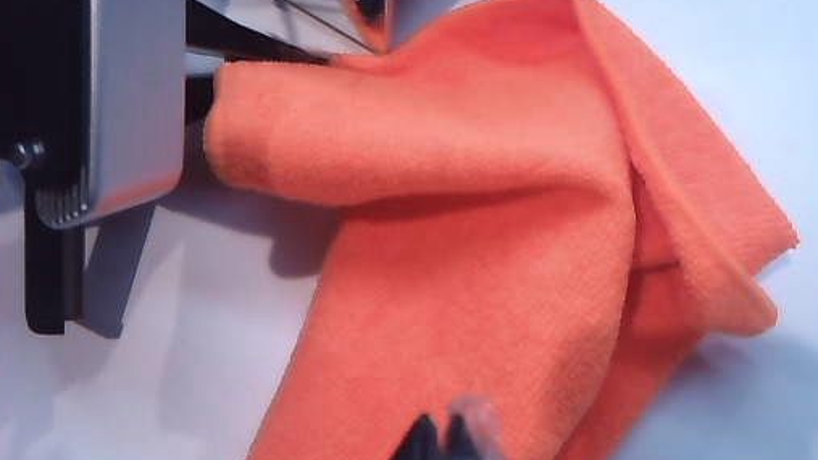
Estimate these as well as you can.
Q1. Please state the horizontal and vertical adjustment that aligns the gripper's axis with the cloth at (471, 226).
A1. 6 mm to the left, 60 mm down.

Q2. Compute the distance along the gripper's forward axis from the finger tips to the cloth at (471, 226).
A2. About 119 mm.

